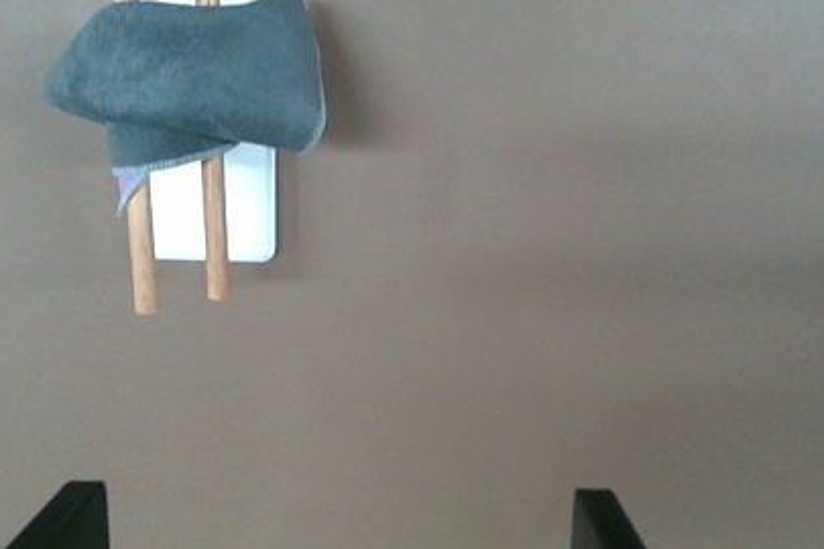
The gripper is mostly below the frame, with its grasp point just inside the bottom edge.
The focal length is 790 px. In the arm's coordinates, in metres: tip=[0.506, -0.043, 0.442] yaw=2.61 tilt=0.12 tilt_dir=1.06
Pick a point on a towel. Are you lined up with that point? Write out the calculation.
Towel: pixel (186, 82)
Going straight down, the gripper lands at: (377, 197)
Offset right in the image: about -0.103 m
Offset up in the image: about 0.091 m
Image right, in the arm's axes = (cos(yaw), sin(yaw)) = (cos(2.61), sin(2.61)) = (-0.862, 0.507)
Image up, in the arm's axes = (-sin(yaw), cos(yaw)) = (-0.507, -0.862)
Move = offset right * image right + offset up * image up = -0.103 * (-0.862, 0.507) + 0.091 * (-0.507, -0.862) = (0.043, -0.131) m
New position = tip + move = (0.506, -0.043) + (0.043, -0.131) = (0.549, -0.174) m
Length of the move = sqrt(0.043^2 + (-0.131)^2) = 0.138 m
Lined up (within 0.02 m)? 0.138 >= 0.02, so no
